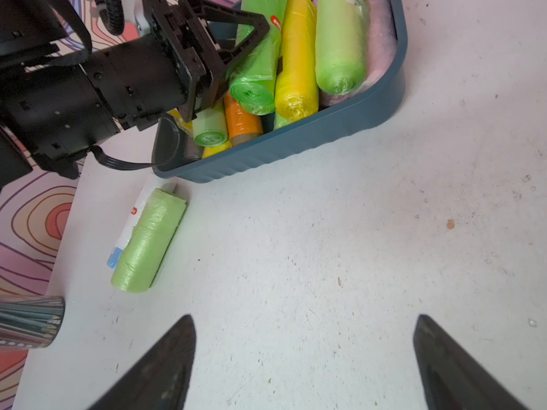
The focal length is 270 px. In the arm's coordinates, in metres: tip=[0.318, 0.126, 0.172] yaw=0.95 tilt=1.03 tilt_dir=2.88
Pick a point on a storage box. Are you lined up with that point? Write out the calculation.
Storage box: at (307, 138)
Spot straight below the gripper: (403, 327)
Gap right in the image ≈ -0.064 m
Gap up in the image ≈ 0.166 m
Image right, in the arm's axes = (cos(yaw), sin(yaw)) = (cos(0.95), sin(0.95)) = (0.582, 0.813)
Image up, in the arm's axes = (-sin(yaw), cos(yaw)) = (-0.813, 0.582)
Move = gap right × image right + gap up × image up = -0.064 × (0.582, 0.813) + 0.166 × (-0.813, 0.582) = (-0.172, 0.045) m
Target = tip + move = (0.318, 0.126) + (-0.172, 0.045) = (0.146, 0.171) m
Length of the move = √((-0.172)² + 0.045²) = 0.178 m
Lined up (within 0.02 m)? 0.178 ≥ 0.02, so no
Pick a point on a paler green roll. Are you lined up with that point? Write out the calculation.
Paler green roll: at (148, 246)
Spot straight below the gripper: (403, 327)
Gap right in the image ≈ -0.328 m
Gap up in the image ≈ 0.091 m
Image right, in the arm's axes = (cos(yaw), sin(yaw)) = (cos(0.95), sin(0.95)) = (0.582, 0.813)
Image up, in the arm's axes = (-sin(yaw), cos(yaw)) = (-0.813, 0.582)
Move = gap right × image right + gap up × image up = -0.328 × (0.582, 0.813) + 0.091 × (-0.813, 0.582) = (-0.265, -0.214) m
Target = tip + move = (0.318, 0.126) + (-0.265, -0.214) = (0.053, -0.088) m
Length of the move = √((-0.265)² + (-0.214)²) = 0.341 m
Lined up (within 0.02 m)? 0.341 ≥ 0.02, so no
